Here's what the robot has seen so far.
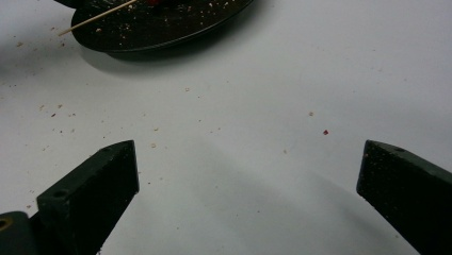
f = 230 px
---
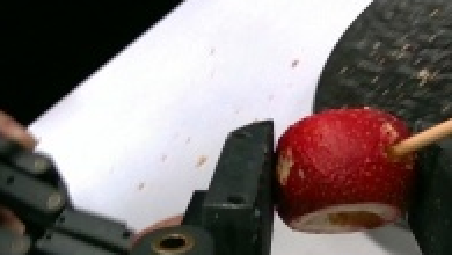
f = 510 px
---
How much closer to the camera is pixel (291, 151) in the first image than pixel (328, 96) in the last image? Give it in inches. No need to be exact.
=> 5
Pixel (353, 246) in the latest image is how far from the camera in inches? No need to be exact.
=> 8
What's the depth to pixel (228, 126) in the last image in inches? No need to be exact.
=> 13
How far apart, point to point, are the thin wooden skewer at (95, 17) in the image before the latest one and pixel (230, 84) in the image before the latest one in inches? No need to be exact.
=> 7
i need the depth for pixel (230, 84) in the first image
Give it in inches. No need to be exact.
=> 7
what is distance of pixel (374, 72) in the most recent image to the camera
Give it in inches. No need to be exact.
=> 10
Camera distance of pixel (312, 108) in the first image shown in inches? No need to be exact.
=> 6
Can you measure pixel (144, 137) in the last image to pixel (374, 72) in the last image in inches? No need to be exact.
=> 8
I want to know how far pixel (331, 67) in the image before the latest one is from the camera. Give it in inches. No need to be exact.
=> 6
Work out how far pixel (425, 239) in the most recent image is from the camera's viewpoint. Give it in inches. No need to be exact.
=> 4
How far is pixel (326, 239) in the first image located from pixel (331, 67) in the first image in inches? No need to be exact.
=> 4
